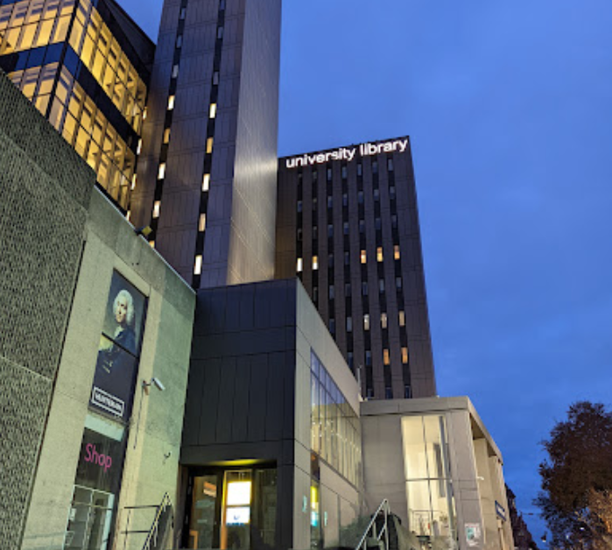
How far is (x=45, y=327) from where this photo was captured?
43.4 ft

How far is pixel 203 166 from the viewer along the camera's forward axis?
35531 mm

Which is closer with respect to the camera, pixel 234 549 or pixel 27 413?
pixel 27 413

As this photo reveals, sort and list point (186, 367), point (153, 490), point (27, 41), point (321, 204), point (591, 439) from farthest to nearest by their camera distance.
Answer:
point (321, 204)
point (591, 439)
point (27, 41)
point (186, 367)
point (153, 490)

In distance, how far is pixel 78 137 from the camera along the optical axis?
32875mm

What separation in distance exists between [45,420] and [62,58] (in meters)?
25.8

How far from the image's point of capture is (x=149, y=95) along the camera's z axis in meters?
40.3

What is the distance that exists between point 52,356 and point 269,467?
9.37m

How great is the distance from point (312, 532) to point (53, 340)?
486 inches

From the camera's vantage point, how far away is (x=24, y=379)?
12.4 meters

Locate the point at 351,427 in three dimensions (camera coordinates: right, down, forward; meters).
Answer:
(2.50, 8.39, 31.02)

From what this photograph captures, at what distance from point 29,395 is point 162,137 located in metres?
28.7

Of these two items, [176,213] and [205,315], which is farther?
[176,213]

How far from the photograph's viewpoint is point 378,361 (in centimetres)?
6350

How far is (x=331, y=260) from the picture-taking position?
71.1 m

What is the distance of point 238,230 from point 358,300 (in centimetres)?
3523

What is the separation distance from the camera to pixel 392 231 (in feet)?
229

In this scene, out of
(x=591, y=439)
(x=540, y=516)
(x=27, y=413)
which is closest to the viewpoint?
(x=27, y=413)

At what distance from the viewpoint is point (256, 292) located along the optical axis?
2262 centimetres

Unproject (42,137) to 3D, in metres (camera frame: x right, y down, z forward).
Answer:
(-6.44, -3.37, 13.80)

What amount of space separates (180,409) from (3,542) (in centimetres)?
929

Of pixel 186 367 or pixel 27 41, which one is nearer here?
pixel 186 367

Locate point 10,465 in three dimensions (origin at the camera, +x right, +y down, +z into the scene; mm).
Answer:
(-6161, 3964, 11758)
